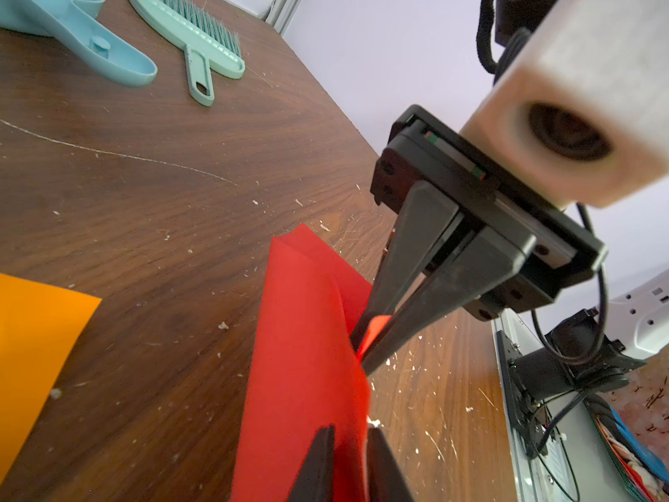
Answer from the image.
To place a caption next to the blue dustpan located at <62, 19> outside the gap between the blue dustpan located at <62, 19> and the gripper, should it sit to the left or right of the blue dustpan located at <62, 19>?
left
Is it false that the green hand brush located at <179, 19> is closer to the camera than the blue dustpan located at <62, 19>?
yes
